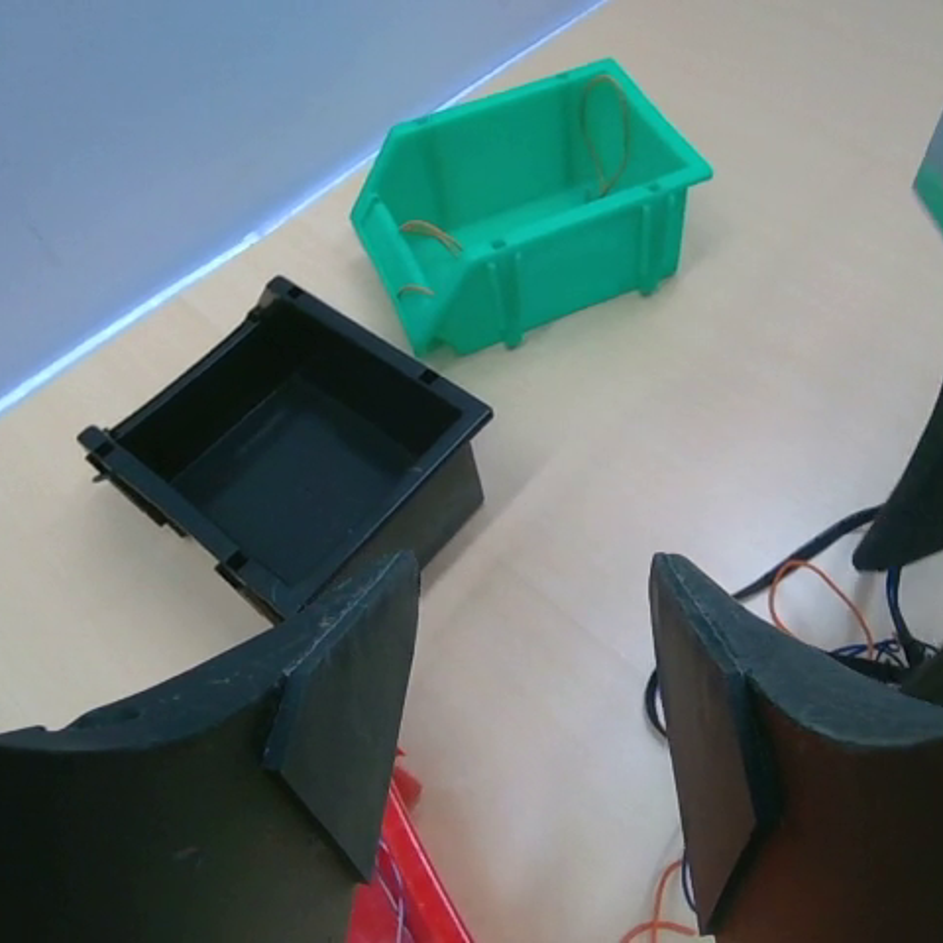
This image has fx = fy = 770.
How much space is there between your fingertips and the green plastic bin seen at (519, 207) (meters)?
About 0.407 meters.
Sideways move to line up with the black plastic bin seen at (309, 452), please. Measure in meters.
Something like 0.130 meters to the left.
how much further forward from the gripper tips to the black plastic bin seen at (309, 452)
Measure in meters.
0.192 meters ahead.
